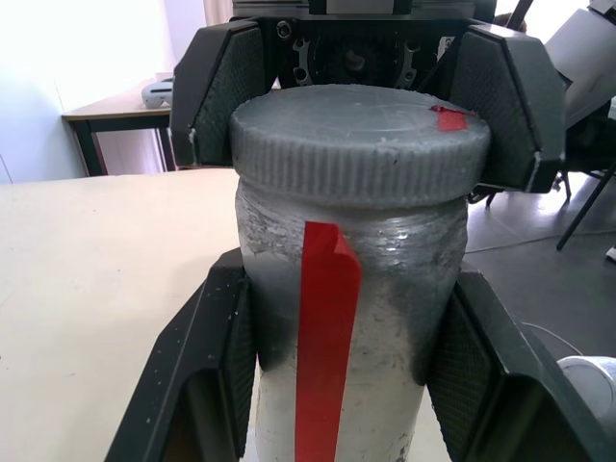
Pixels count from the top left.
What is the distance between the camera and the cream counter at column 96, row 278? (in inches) 15.1 inches.
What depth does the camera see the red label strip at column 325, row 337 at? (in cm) 6.6 centimeters.
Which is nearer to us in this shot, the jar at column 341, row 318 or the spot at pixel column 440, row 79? The jar at column 341, row 318.
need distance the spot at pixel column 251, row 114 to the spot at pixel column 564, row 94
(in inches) 2.1 inches.
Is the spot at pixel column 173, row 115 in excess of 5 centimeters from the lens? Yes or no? Yes.
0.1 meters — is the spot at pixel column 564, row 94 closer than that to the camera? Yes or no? Yes.
